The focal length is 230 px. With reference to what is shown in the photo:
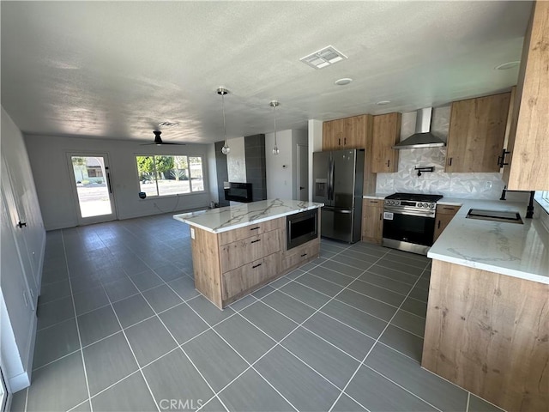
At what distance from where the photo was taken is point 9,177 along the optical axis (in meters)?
2.71

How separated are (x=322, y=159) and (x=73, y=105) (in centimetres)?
389

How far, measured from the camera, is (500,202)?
131 inches

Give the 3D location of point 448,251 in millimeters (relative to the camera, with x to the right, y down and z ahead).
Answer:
(1146, 303, 1487)

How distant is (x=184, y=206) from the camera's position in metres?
8.35

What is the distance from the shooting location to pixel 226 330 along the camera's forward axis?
210 centimetres

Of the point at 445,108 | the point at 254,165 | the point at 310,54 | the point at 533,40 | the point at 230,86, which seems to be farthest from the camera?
the point at 254,165

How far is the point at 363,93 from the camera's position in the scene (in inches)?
115

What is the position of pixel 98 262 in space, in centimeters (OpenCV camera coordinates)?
(-291, 93, 372)

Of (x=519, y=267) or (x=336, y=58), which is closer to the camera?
(x=519, y=267)

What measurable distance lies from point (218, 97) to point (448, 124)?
365 cm

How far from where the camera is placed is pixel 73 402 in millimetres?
1461

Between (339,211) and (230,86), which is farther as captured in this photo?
(339,211)

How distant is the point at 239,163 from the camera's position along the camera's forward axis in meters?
7.11

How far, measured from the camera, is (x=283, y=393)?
150cm

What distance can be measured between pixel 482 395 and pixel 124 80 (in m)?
3.91

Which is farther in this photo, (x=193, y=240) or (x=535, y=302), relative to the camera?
(x=193, y=240)

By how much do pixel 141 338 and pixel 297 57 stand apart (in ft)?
9.22

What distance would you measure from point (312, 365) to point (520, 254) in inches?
62.4

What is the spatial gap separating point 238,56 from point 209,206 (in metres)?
7.42

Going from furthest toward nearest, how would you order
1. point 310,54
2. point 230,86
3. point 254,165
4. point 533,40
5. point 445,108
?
1. point 254,165
2. point 445,108
3. point 230,86
4. point 310,54
5. point 533,40

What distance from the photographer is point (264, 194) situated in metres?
6.51

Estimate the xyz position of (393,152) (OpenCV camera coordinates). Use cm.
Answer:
(215, -97, 408)
